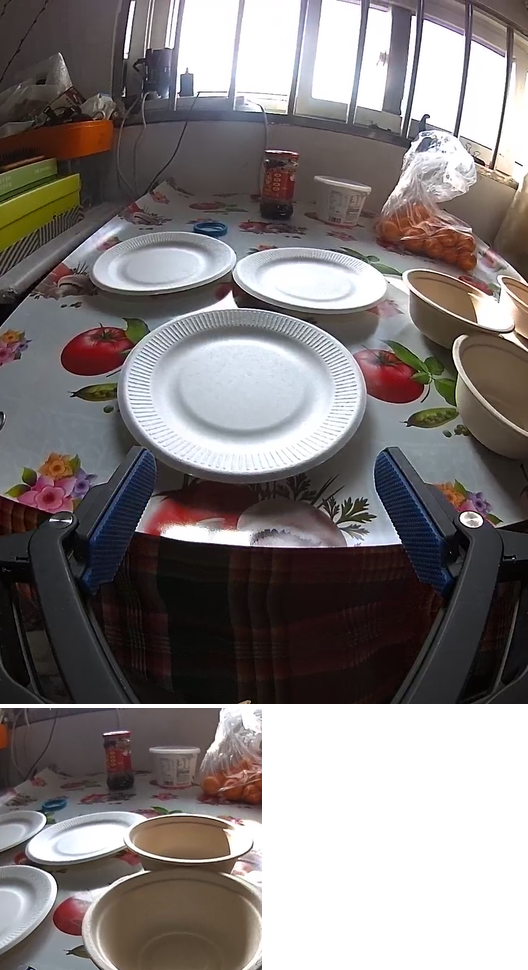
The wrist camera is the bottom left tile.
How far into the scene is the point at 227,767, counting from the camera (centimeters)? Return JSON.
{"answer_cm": 54.8}
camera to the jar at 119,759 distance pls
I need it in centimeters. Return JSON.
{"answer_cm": 64.7}
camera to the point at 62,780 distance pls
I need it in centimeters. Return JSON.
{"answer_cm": 83.8}
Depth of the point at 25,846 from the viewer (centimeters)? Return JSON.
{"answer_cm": 43.3}
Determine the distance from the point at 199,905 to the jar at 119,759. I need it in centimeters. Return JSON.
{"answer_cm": 48.7}
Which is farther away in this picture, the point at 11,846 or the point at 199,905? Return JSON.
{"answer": "point at 11,846"}
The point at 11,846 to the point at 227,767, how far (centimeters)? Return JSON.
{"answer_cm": 42.2}
